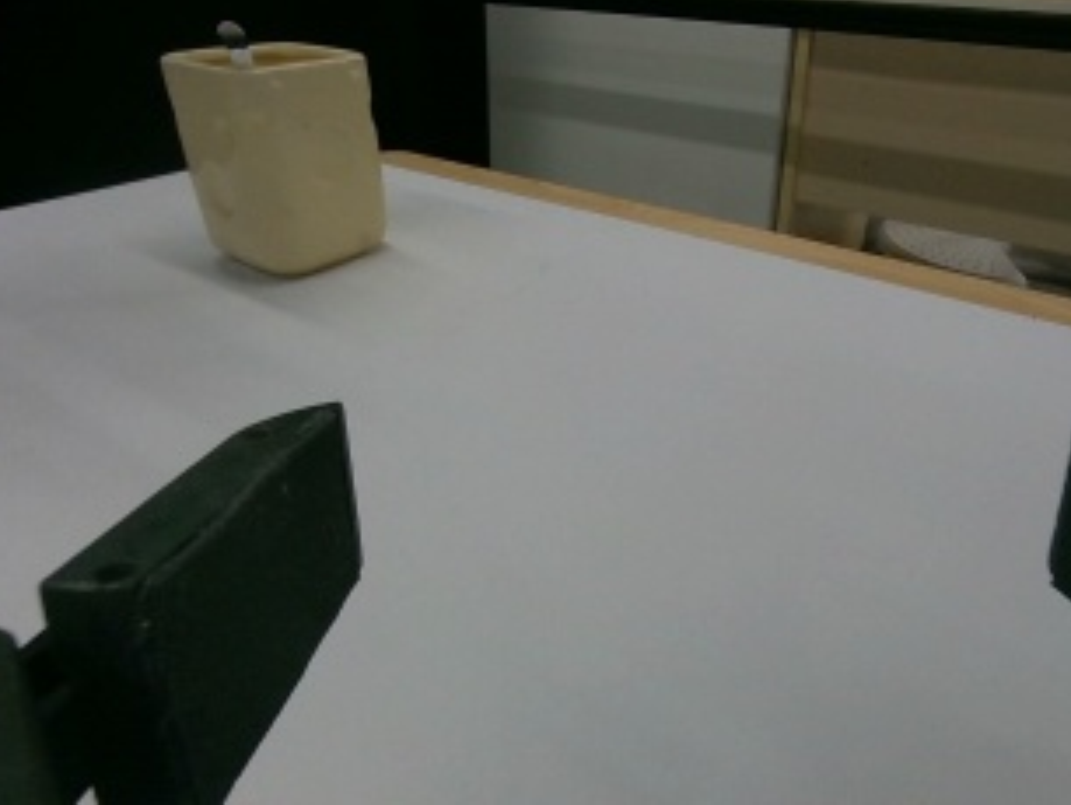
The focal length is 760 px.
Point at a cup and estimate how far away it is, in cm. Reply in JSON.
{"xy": [278, 155], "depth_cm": 38.2}
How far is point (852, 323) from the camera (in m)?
0.38
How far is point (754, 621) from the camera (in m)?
0.21
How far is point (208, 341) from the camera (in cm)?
35.4
